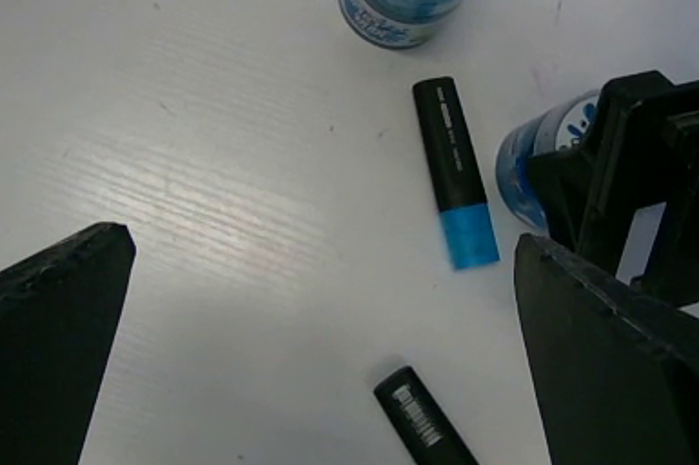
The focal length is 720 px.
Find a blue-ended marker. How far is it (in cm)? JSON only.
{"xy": [458, 186], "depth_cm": 38.0}
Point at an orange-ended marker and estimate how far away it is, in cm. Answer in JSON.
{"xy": [442, 456], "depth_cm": 35.6}
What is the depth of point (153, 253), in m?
0.364
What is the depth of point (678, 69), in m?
0.430
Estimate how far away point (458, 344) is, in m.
0.381
